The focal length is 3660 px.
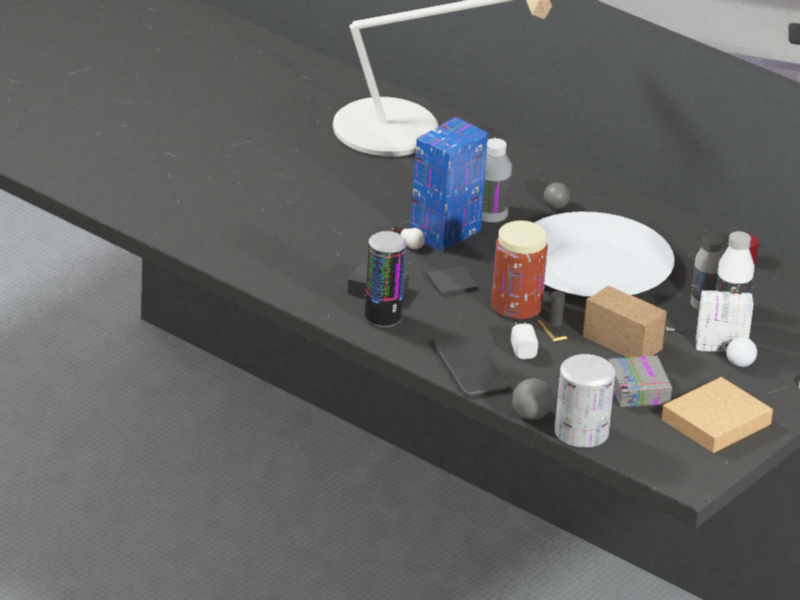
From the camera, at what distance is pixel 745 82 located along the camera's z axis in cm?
566.9

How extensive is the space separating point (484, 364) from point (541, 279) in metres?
0.173

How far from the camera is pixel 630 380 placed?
5110 millimetres

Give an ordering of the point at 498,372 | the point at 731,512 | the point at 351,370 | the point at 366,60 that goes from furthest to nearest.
the point at 351,370
the point at 731,512
the point at 366,60
the point at 498,372

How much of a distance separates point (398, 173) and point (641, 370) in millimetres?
652

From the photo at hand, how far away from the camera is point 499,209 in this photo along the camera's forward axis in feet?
18.018

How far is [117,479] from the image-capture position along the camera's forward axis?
6376 mm

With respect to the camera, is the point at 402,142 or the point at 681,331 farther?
the point at 402,142

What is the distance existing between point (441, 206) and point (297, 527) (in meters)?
1.073

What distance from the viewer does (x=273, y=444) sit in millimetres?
6492

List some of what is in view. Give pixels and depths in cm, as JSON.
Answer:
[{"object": "can", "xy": [584, 401], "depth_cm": 496.9}]

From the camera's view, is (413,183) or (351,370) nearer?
(413,183)

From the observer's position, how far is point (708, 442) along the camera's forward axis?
5022mm

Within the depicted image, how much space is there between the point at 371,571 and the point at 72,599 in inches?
20.06

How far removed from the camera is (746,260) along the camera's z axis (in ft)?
17.109

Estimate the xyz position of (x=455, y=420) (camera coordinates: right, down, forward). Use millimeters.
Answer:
(97, 210, 6384)

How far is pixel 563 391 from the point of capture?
16.348ft

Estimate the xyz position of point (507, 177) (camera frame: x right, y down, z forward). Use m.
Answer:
(0.161, -0.183, 5.469)
